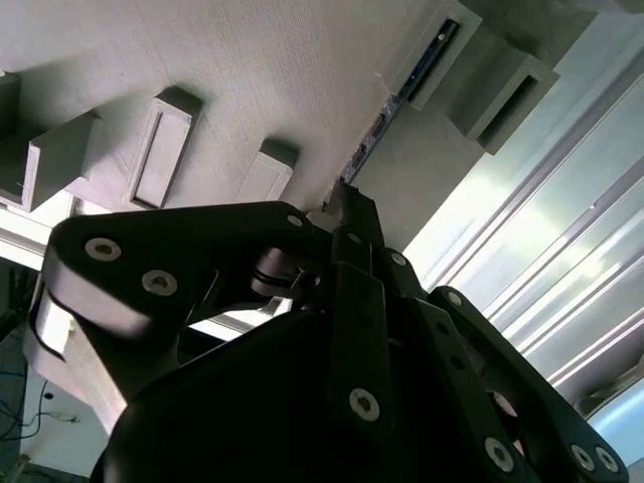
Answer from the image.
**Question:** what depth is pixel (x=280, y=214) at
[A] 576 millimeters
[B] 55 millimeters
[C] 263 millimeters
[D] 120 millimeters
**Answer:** D

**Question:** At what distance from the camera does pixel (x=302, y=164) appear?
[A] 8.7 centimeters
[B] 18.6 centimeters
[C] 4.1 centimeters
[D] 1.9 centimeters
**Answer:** B

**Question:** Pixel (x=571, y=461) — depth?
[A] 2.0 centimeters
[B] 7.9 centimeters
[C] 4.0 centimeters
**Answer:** B

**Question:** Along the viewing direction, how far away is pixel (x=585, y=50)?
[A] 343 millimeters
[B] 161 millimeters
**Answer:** B

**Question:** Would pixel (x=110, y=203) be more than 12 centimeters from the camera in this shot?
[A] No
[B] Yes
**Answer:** B

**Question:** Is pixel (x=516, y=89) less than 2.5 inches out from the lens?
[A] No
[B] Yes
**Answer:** A

